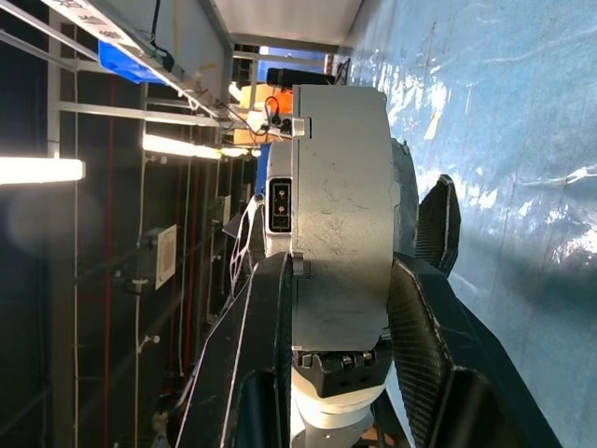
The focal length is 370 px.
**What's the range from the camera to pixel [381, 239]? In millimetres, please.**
Around 91 mm

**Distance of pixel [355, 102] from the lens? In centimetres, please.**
Around 10.5 cm

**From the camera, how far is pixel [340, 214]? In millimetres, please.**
Around 92 mm

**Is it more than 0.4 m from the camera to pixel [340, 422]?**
No

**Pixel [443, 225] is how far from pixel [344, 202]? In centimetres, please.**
Around 6.1 cm

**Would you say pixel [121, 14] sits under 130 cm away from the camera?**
Yes

